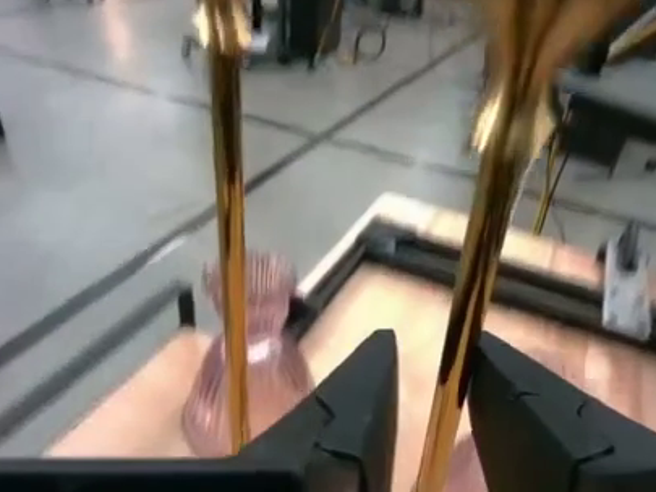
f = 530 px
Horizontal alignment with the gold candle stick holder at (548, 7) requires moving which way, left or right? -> Right.
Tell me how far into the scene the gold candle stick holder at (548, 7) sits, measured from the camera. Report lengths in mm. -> Approx. 70 millimeters.
